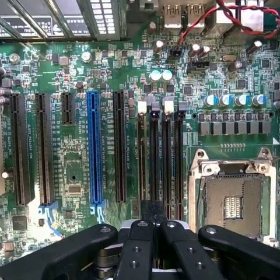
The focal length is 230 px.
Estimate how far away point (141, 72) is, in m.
0.190
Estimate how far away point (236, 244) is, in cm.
9.2
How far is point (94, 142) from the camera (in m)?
0.186
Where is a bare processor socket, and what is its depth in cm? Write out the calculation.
Position in the image: (235, 201)
Opposite edges: (189, 196), (276, 196)
Size in the image = 276 - 189 = 87 px
True size ≈ 7.8 cm
Depth = focal length × true size / size in the image = 230 × 7.8 / 87 = 20.6 cm
